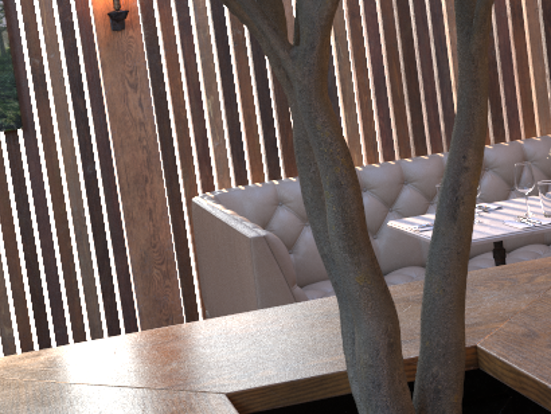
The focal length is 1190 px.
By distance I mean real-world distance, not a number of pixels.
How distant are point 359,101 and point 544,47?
1162 mm

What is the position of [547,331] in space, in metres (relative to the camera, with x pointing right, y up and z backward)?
(0.55, -0.25, -2.44)

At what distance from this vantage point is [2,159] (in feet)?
20.7

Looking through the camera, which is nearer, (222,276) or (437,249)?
(437,249)

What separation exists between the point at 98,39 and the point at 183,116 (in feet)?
2.04

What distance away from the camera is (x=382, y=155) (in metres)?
6.80

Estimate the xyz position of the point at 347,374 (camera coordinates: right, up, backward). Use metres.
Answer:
(0.14, -0.33, -2.35)

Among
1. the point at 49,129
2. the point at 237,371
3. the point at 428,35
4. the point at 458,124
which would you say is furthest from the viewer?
the point at 428,35

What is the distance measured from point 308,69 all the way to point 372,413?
59 cm

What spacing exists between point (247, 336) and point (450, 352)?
28.8 inches

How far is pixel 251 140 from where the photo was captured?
6.61 metres

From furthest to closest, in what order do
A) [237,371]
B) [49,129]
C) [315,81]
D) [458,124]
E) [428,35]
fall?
[428,35] → [49,129] → [237,371] → [458,124] → [315,81]

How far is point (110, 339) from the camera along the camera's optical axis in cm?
285

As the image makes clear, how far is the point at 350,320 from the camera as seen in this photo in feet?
6.95

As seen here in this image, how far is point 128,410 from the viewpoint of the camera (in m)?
2.27

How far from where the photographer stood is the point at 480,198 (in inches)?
263

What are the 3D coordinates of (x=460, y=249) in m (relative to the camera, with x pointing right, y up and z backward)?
(0.31, -0.07, -2.05)

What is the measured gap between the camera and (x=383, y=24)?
6.71 metres

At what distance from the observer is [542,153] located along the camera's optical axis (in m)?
6.77

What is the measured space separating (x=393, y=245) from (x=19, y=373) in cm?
406

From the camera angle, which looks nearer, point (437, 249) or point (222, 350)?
point (437, 249)

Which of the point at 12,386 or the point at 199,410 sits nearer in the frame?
the point at 199,410

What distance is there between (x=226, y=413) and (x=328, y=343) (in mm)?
440
